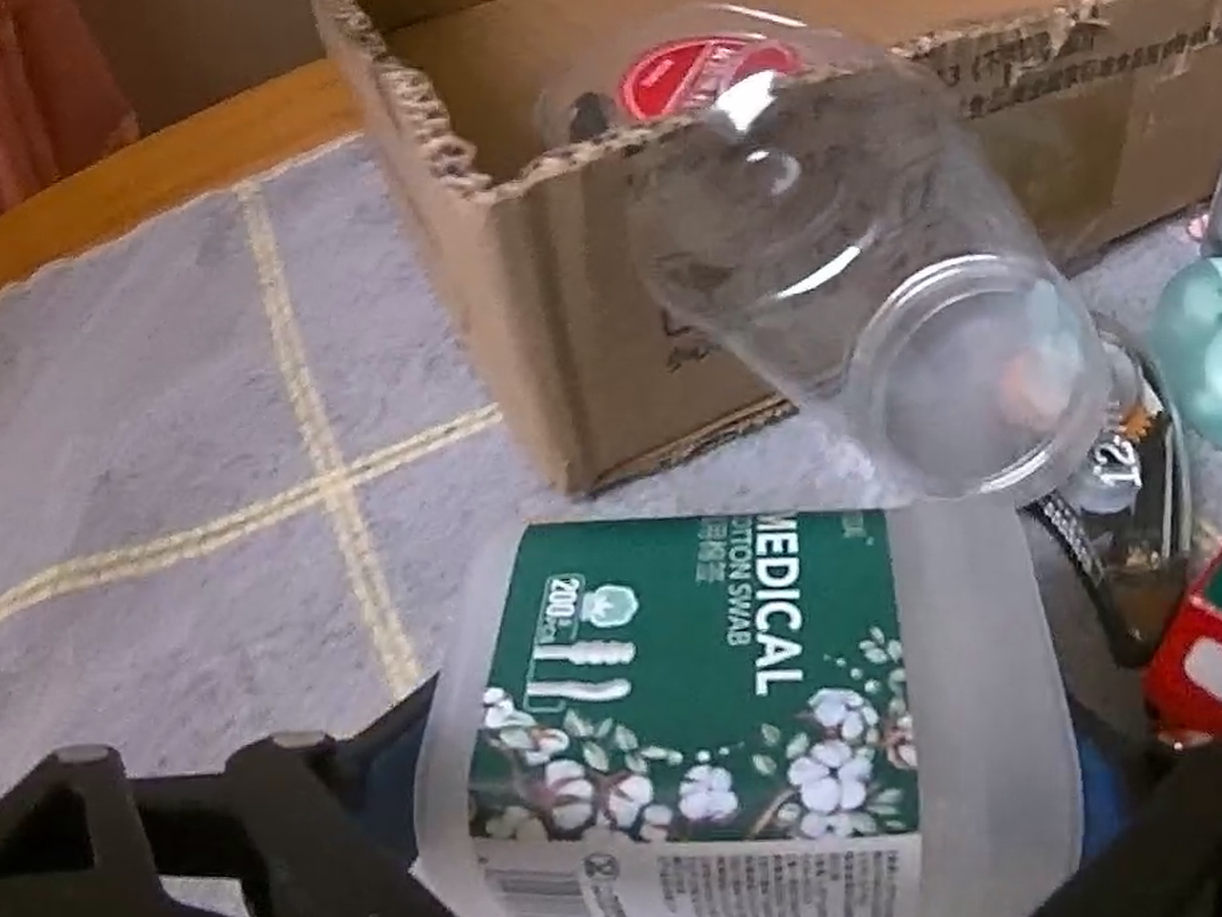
A scan reads the image's pixels row by row starting from the bottom. Which does it reach first, the red label at (x=678, y=75) or the green label at (x=686, y=677)? Format: JSON
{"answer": "the green label"}
Turn this picture through a half turn: is the brown cardboard box at (x=1107, y=20) then on the right or left of it? Format: JSON
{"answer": "left"}
